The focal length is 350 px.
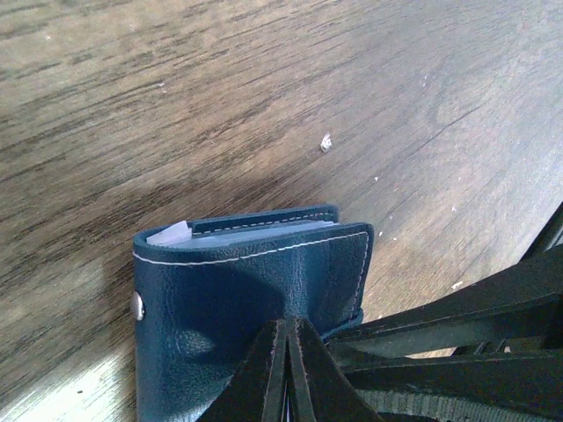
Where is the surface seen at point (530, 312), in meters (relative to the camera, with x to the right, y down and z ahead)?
(0.065, 0.026, 0.090)

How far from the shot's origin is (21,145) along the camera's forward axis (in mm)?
65

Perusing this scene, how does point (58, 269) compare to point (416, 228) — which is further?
point (416, 228)

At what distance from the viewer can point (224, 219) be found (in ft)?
0.31

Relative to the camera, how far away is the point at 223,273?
78 mm

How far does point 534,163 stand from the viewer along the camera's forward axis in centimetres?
27.9

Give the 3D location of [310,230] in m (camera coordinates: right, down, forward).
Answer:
(0.007, 0.005, 0.096)

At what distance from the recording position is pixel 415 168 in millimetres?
160

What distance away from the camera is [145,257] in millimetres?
73

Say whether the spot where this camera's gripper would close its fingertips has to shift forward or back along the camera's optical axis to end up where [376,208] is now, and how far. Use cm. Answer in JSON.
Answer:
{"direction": "forward", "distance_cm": 5.3}

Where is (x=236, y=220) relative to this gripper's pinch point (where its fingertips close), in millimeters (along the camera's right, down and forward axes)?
(-14, -33, 0)

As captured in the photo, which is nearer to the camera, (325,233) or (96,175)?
(96,175)

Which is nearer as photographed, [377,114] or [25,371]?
[25,371]

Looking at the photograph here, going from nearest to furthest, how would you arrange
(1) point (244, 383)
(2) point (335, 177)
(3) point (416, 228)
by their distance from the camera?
(1) point (244, 383)
(2) point (335, 177)
(3) point (416, 228)

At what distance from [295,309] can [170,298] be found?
0.04 m

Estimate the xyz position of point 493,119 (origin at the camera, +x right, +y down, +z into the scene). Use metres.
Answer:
(0.123, -0.056, 0.202)

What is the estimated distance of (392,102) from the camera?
13.5cm

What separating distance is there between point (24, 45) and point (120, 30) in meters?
0.02

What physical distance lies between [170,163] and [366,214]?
3.42 inches

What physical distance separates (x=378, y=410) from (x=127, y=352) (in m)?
0.07

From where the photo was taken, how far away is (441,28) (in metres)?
0.14

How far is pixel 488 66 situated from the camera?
18.0 centimetres

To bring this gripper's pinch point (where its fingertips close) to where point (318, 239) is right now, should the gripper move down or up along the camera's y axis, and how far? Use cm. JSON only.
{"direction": "up", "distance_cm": 2.8}

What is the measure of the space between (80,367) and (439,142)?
168 mm

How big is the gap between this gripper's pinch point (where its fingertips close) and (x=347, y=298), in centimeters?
2.9

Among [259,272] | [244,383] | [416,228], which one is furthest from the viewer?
[416,228]

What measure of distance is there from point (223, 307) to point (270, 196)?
3.9 centimetres
